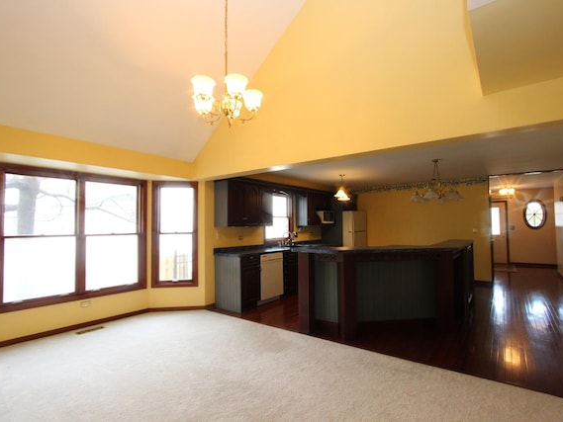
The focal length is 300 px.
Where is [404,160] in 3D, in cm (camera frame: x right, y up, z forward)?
(211, 87, 503)

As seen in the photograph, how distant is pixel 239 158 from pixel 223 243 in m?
1.81

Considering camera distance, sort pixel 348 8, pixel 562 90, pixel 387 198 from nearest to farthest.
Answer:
pixel 562 90, pixel 348 8, pixel 387 198

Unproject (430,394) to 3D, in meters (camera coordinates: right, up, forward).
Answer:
(1.25, -1.53, 2.43)

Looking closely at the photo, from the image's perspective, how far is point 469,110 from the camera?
2653mm

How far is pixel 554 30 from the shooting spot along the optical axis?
1756mm

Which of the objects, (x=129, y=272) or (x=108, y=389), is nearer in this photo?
(x=108, y=389)

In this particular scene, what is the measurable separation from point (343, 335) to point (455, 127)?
2.67 meters

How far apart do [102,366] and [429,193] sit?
499 centimetres

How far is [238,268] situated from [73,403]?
270 cm

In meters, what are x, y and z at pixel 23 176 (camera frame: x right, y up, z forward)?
(-3.37, 0.45, 4.00)

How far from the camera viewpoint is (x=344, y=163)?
16.7 ft

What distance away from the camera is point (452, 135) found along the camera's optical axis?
2.73m

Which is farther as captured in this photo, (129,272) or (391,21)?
(129,272)

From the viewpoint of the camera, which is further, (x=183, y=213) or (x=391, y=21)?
(x=183, y=213)

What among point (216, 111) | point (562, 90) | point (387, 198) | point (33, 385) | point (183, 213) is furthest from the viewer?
point (387, 198)

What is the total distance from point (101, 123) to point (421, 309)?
4864 millimetres

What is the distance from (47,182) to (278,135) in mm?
3237

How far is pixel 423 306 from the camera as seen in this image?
3985 millimetres

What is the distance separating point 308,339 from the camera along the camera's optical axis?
3.70 meters

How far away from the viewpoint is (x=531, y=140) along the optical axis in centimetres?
381

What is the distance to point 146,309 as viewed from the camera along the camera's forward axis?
16.7 feet

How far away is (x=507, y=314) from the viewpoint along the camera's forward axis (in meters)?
4.43
